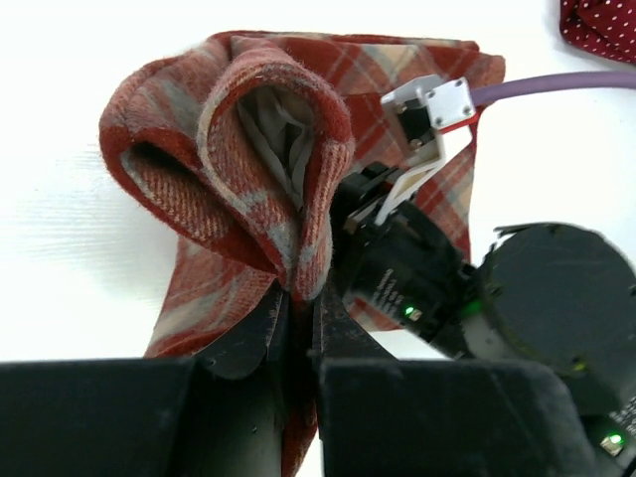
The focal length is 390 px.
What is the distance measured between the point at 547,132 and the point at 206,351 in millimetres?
468

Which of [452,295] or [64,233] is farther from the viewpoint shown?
[64,233]

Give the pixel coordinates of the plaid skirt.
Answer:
(230, 71)

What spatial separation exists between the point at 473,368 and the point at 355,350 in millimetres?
48

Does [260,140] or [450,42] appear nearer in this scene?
[260,140]

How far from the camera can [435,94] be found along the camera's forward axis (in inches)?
7.61

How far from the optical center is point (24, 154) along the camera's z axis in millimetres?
247

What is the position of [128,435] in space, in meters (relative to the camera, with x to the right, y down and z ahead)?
(-0.015, 0.014, 0.029)

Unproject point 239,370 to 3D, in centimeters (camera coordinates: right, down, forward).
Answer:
(-1.4, 2.1, 6.6)

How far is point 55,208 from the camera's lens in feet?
0.850

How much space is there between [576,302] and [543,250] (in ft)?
0.080

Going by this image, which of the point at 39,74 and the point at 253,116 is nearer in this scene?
the point at 253,116

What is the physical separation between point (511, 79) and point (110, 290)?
42.0 cm

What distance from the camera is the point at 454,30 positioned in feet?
1.165

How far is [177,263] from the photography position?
0.291m

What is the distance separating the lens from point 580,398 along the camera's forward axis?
0.150 metres

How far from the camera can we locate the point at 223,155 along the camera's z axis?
0.364 ft

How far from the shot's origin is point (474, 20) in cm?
36.1
